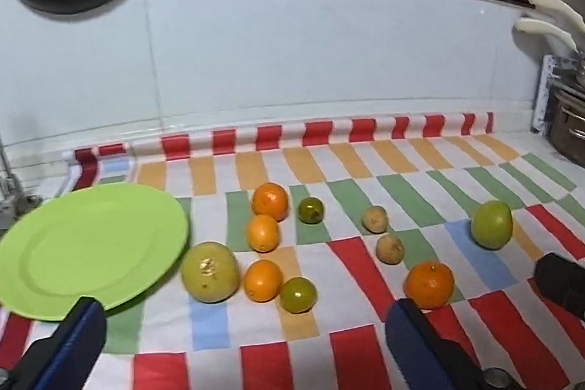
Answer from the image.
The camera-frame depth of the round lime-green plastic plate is 375 mm.
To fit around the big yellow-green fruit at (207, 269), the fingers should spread 46 mm.
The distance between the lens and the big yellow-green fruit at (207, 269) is 280 mm.
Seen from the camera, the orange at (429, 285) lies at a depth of 262 mm.
